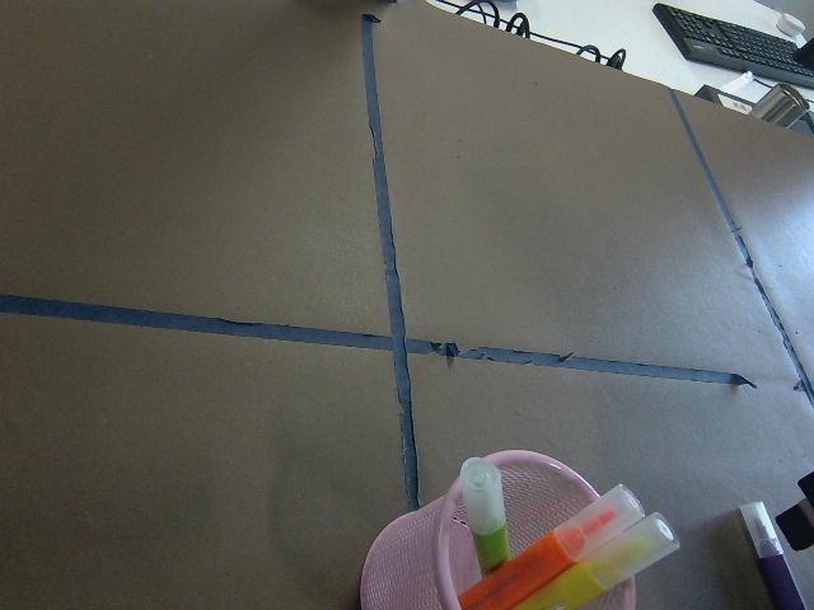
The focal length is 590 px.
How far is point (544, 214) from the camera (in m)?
0.504
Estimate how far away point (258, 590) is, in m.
0.276
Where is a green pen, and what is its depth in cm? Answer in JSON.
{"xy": [481, 486], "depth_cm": 22.1}
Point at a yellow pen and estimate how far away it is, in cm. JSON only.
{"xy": [649, 540], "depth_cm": 23.4}
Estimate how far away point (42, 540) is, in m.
0.254
